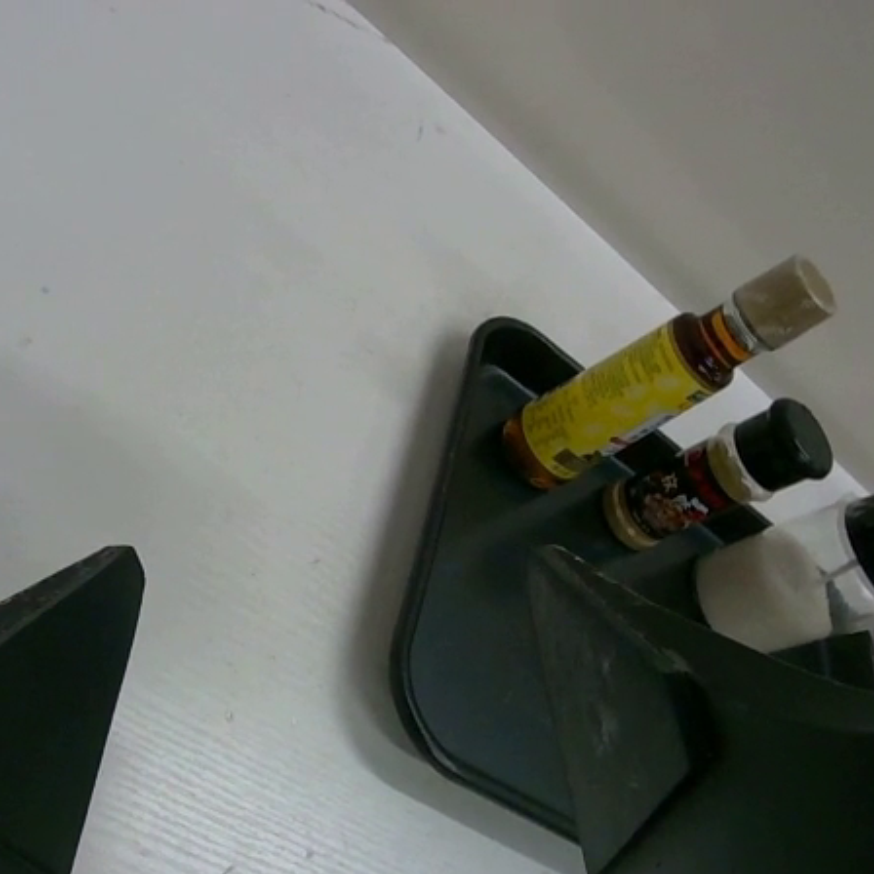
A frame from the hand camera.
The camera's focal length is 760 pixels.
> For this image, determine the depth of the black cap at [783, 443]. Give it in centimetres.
Roughly 34cm.
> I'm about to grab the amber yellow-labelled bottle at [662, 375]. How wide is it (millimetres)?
Roughly 36mm.
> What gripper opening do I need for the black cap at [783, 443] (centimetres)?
Roughly 4cm.
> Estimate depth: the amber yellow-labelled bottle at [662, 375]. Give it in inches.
Roughly 12in.
